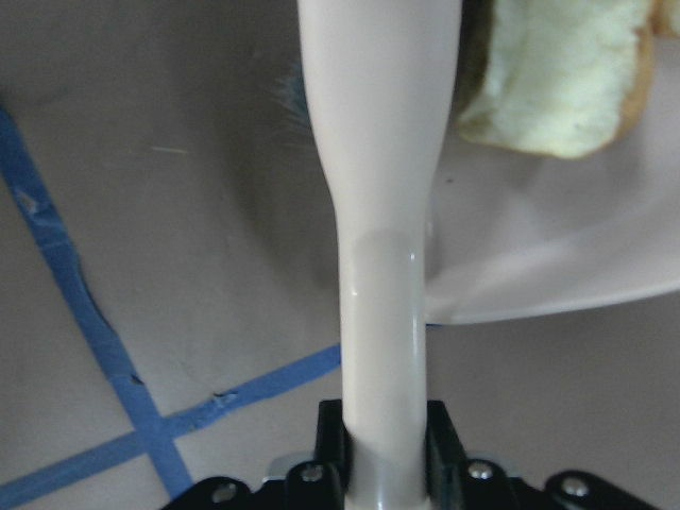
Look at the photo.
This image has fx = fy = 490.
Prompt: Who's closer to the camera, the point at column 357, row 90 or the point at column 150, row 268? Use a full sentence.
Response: When the point at column 357, row 90 and the point at column 150, row 268 are compared by distance to the camera, the closer is the point at column 357, row 90.

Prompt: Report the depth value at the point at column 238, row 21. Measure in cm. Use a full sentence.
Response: From the lens, the point at column 238, row 21 is about 16.3 cm away.

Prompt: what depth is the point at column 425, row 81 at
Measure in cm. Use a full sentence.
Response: The depth of the point at column 425, row 81 is 12.1 cm.

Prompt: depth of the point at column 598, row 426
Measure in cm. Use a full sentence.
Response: The z-distance from the camera to the point at column 598, row 426 is 21.8 cm.

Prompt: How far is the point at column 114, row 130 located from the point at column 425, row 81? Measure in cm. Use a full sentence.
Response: The direct distance between the point at column 114, row 130 and the point at column 425, row 81 works out to 10.5 cm.

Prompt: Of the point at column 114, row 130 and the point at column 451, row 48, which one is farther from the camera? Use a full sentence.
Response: Comparing the point at column 114, row 130 and the point at column 451, row 48, the more distant object is the point at column 114, row 130.

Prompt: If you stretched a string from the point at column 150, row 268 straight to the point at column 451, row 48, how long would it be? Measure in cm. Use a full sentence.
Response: The vector from the point at column 150, row 268 to the point at column 451, row 48 has a length of 12.1 cm.

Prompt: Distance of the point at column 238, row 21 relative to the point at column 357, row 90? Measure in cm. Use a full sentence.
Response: The actual distance between the point at column 357, row 90 and the point at column 238, row 21 is close to 6.8 cm.

